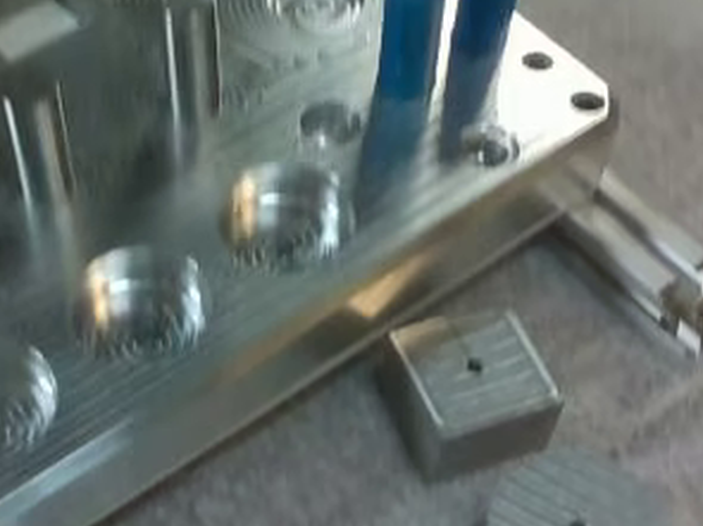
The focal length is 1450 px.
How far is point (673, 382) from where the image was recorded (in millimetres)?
446

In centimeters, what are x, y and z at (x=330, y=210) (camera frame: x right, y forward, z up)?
(-0.6, 41.1, 1.5)

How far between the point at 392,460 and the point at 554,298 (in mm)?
79

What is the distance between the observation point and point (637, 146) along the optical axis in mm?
503

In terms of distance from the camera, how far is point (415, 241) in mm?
406

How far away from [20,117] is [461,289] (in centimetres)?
15.4

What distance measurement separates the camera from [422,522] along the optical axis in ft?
1.35

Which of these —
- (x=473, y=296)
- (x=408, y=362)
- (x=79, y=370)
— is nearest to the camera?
(x=79, y=370)

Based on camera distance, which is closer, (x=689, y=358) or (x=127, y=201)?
(x=127, y=201)

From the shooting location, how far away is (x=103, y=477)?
36.7 centimetres

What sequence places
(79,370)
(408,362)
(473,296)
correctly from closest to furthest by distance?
(79,370) → (408,362) → (473,296)

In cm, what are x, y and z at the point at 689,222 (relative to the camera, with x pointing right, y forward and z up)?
(10.9, 48.4, 1.3)

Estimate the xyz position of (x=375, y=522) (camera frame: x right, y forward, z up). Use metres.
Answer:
(0.007, 0.412, -0.074)

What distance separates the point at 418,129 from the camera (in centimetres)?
43.1

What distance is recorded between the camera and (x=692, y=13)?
0.54 meters

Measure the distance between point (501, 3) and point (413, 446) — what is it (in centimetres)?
13.2

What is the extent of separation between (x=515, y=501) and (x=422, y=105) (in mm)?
122

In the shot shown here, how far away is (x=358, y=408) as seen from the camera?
434 millimetres

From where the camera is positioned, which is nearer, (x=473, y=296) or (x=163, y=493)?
(x=163, y=493)

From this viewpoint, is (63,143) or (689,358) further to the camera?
(689,358)

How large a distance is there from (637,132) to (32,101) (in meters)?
0.22

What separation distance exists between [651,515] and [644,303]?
8.1 centimetres

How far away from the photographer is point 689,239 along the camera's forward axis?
1.487ft
